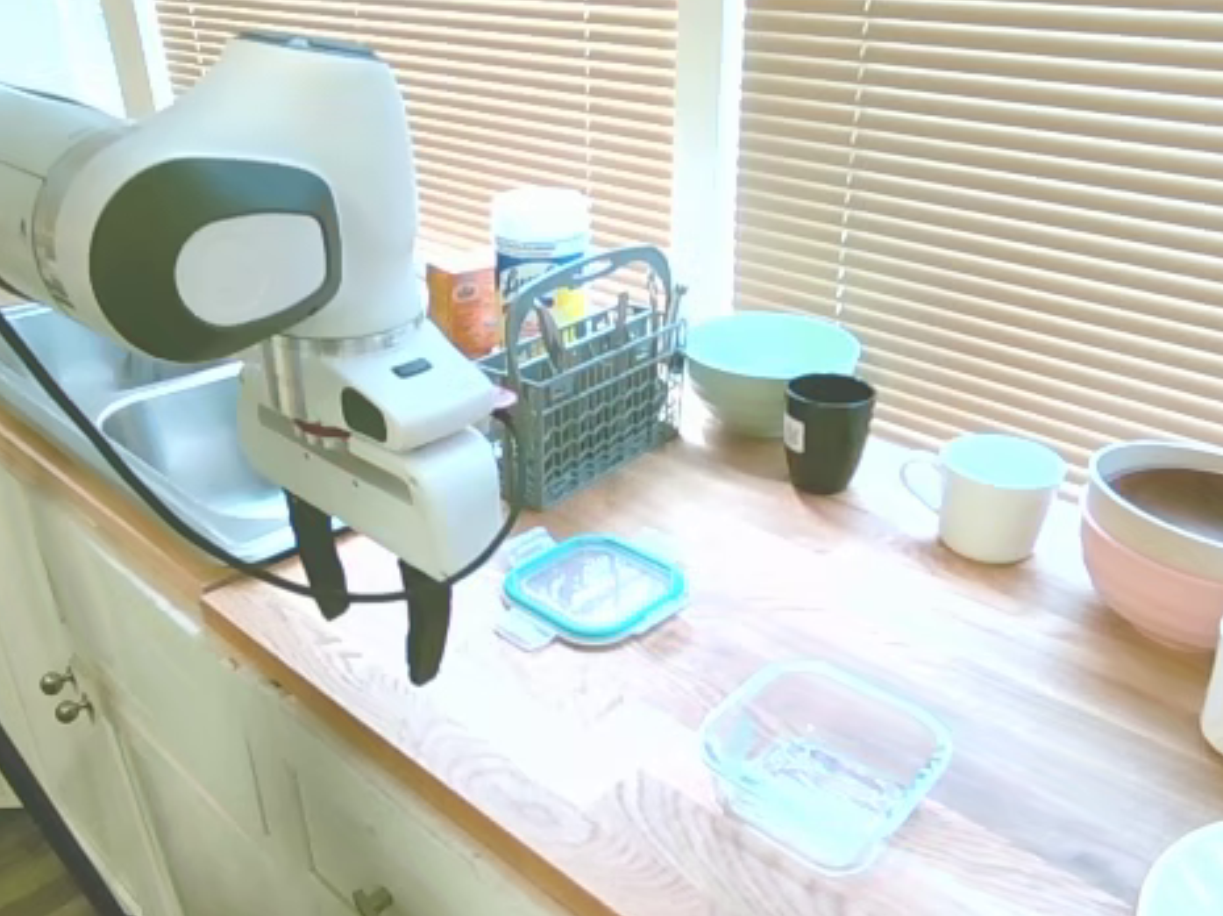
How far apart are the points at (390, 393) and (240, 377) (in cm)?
15.4
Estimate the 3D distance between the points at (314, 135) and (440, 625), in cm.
28.1
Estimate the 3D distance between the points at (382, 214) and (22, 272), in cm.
15.8
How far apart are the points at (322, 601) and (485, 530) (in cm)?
17.8
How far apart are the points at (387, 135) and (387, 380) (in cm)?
11.3
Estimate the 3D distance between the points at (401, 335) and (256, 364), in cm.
12.2
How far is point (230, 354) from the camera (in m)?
0.45
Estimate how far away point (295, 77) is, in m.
0.44
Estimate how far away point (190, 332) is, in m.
0.43
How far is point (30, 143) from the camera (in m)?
0.44
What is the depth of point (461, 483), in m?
0.52
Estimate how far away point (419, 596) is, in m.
0.58
